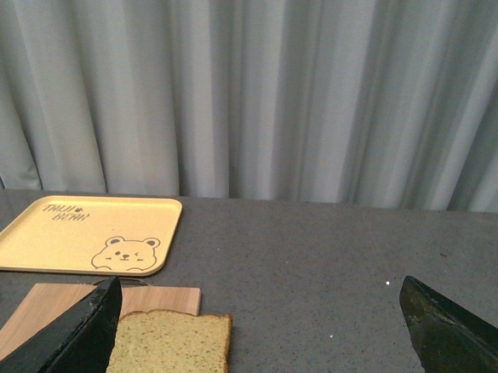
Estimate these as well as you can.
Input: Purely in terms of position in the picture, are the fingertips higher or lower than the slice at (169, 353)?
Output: Higher.
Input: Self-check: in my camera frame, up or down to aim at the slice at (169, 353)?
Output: Down.
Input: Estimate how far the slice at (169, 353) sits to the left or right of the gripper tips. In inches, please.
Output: Left: 2.7in.
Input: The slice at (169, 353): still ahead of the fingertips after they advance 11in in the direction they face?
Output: No.
